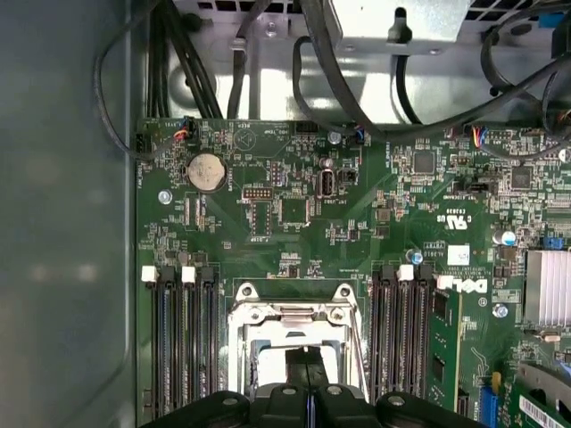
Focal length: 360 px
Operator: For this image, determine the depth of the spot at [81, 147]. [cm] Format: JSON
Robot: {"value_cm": 14.7}
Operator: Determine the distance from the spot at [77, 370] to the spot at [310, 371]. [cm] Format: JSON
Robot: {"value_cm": 9.6}
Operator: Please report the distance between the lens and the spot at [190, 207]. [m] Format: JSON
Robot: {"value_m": 0.199}
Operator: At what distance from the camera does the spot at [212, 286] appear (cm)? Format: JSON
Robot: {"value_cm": 18.9}
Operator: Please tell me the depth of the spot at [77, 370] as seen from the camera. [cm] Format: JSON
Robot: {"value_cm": 14.4}
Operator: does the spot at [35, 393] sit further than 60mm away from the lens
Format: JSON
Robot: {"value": true}
